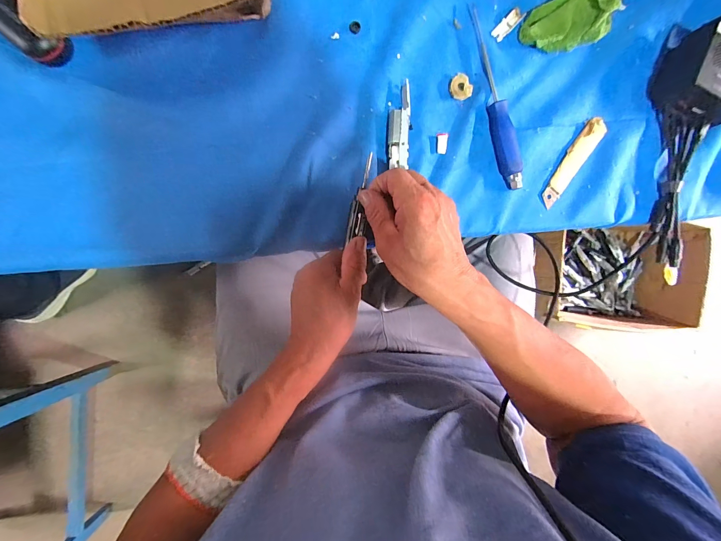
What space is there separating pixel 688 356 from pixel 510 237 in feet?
3.549

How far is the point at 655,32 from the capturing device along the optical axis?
14.27 inches

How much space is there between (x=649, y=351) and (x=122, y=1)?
1.445m

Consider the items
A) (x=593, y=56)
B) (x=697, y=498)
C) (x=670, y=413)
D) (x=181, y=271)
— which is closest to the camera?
(x=697, y=498)

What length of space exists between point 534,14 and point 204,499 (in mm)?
556

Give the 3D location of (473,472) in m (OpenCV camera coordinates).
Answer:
(0.090, 0.161, 0.258)

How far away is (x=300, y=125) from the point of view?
0.319 meters

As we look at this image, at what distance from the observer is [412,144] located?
0.336m

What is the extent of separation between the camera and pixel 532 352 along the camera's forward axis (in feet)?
0.923

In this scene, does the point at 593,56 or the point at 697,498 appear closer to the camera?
the point at 697,498

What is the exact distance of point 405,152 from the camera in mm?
323

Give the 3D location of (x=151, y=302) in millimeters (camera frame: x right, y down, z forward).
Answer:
(-582, 90, 904)

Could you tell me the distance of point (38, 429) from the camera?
0.895 metres

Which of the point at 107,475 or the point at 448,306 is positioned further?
the point at 107,475

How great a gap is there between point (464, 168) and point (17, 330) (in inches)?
46.91

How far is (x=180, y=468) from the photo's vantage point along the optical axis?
0.272 m

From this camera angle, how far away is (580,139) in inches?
13.93

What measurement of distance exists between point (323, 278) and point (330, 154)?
0.414 ft

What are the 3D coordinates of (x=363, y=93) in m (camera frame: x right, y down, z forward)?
(0.003, -0.178, 0.326)

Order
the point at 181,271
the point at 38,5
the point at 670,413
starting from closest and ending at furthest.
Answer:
the point at 38,5 < the point at 181,271 < the point at 670,413

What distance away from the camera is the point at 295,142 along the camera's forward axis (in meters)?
0.319

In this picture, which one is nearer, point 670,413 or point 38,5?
point 38,5

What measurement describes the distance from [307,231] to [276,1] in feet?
0.737
